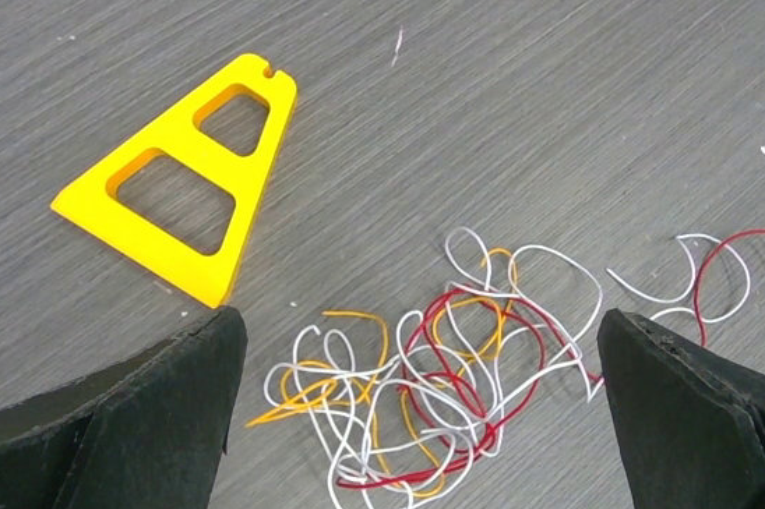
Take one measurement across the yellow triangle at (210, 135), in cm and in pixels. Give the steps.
Real size ≈ 12.3 cm
Endpoints: (133, 260), (259, 58)
Size in pixels = sqrt((259 - 133)^2 + (260 - 58)^2) = 238 px
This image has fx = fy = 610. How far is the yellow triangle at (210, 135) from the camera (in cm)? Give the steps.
Depth = focal length * real size / size in pixels = 610 * 12.3 / 238 = 31.5 cm
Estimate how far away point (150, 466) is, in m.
0.096
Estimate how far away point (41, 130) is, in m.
0.313
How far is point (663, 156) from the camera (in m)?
0.372
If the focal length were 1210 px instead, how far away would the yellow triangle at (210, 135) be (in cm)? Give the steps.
Depth = focal length * real size / size in pixels = 1210 * 12.3 / 238 = 62.5 cm
